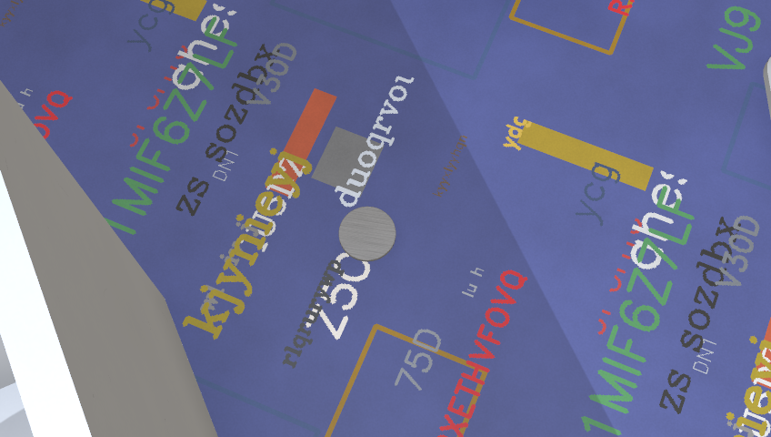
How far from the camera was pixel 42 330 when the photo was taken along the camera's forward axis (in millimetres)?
186

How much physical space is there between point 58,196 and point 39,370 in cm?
8.1

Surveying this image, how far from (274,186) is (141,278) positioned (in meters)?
0.09

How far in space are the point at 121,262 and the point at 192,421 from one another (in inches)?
2.26

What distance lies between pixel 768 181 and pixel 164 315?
10.11 inches

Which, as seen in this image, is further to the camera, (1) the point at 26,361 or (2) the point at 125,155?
(2) the point at 125,155

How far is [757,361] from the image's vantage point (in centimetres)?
40.6

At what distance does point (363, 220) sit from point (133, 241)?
96 millimetres

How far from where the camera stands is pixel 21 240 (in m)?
0.19

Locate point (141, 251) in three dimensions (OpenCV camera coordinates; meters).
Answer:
(-0.101, 0.014, 0.423)

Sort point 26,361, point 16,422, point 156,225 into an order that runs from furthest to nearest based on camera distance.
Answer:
point 156,225 > point 16,422 > point 26,361

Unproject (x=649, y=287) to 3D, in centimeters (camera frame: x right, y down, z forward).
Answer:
(10.8, 2.8, 41.7)

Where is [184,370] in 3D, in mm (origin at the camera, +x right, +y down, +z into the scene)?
(-74, 56, 374)

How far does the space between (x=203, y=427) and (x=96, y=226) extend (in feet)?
0.31

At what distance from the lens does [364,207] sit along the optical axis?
0.43 metres

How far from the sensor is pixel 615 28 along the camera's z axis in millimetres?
459

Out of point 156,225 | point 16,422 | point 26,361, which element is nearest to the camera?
point 26,361

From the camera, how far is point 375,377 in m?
0.41

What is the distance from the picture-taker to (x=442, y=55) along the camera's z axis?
1.492 ft

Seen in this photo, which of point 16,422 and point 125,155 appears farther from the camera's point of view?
point 125,155

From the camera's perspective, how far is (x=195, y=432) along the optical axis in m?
0.33

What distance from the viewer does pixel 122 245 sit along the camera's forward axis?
346mm

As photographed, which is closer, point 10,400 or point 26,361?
point 26,361
